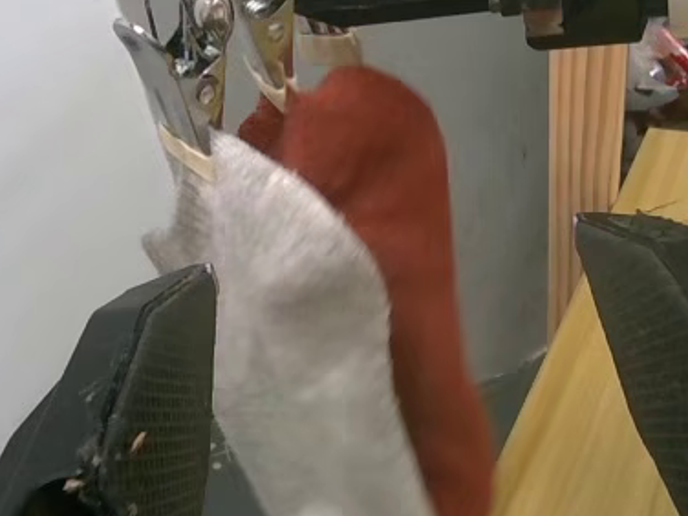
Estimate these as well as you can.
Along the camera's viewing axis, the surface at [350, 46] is 20.0 cm out.
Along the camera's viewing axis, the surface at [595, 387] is 36.2 cm out.
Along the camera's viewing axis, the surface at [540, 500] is 32.6 cm out.
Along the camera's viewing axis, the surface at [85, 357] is 7.7 cm out.
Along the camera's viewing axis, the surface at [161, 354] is 8.2 cm out.
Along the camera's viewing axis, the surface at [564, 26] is 16.4 cm out.
